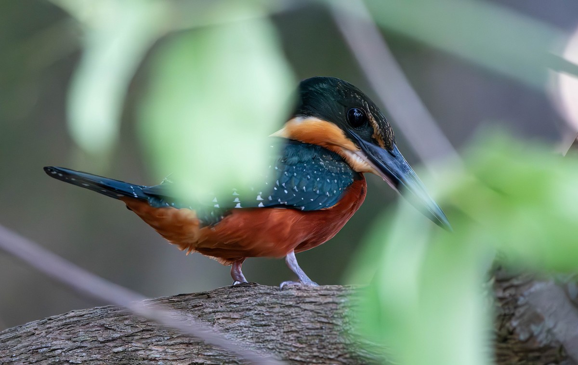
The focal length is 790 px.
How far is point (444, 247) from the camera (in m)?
0.18
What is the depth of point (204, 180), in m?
0.18
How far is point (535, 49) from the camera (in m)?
0.25
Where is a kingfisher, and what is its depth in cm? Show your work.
Pixel: (286, 186)
Edges: (49, 175), (399, 152)
Span in pixels = √((399 - 49)² + (175 - 152)²) = 351 px
Real span ≈ 16.5 cm
Distance = focal length × real span / span in pixels = 790 × 16.5 / 351 = 37.1 cm
